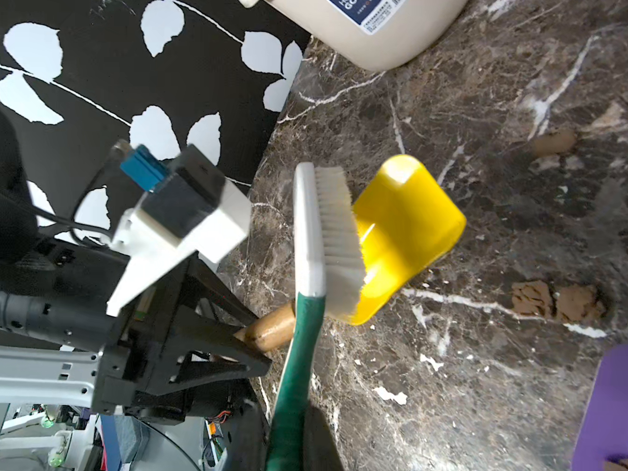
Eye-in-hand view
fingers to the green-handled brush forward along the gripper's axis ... 4.0cm
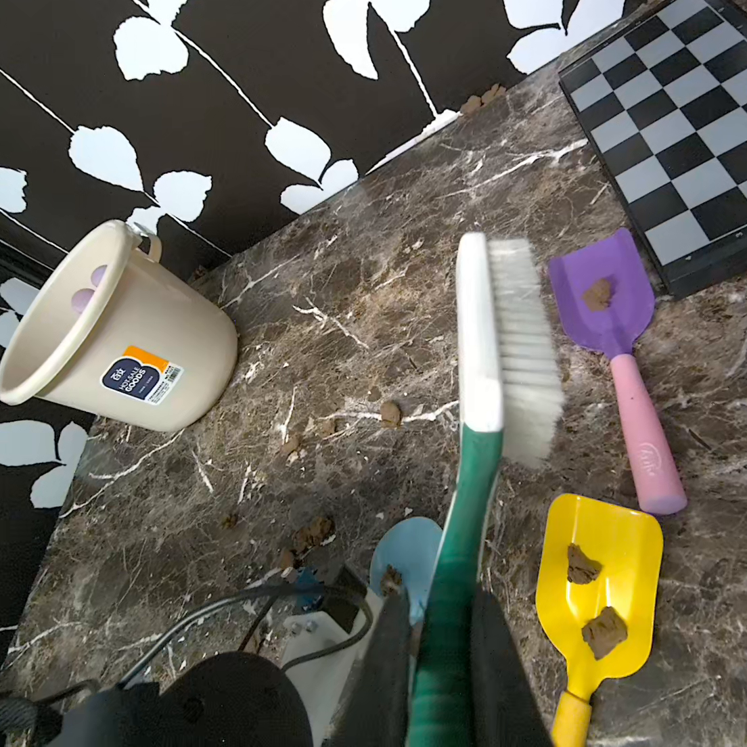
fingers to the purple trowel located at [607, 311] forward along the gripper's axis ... 26.1cm
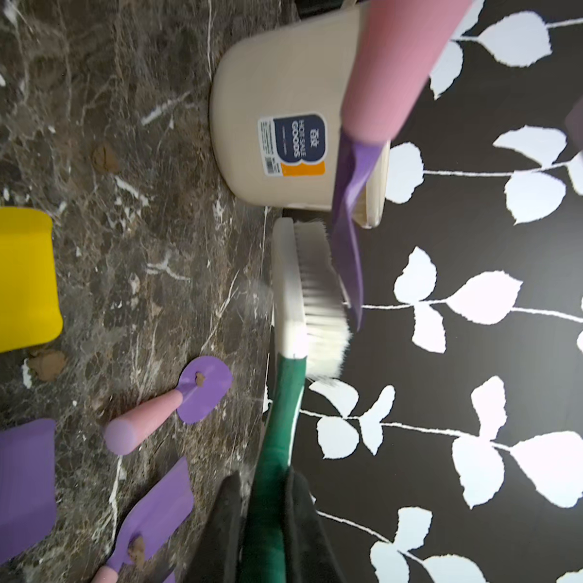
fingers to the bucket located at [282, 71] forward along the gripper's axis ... 30.0cm
